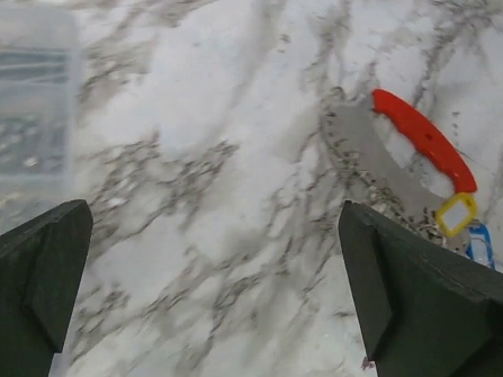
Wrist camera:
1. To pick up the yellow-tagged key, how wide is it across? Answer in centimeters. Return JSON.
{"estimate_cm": 2.5}
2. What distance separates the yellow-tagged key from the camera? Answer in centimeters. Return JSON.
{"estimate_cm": 35.2}
